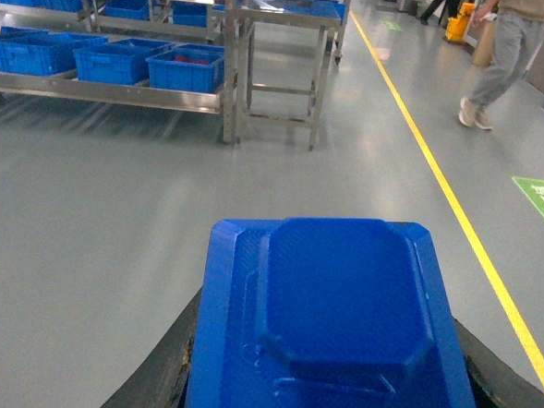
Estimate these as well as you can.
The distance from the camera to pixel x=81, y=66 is two hundred one centimetres.
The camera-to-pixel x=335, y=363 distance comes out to six centimetres.
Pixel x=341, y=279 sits seven centimetres from the camera.
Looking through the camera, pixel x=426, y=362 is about six centimetres away.
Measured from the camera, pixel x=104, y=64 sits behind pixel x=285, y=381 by one hundred ninety-four centimetres.
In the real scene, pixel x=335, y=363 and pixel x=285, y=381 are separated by one centimetre, point to point.
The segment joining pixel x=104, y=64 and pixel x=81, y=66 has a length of thirteen centimetres.
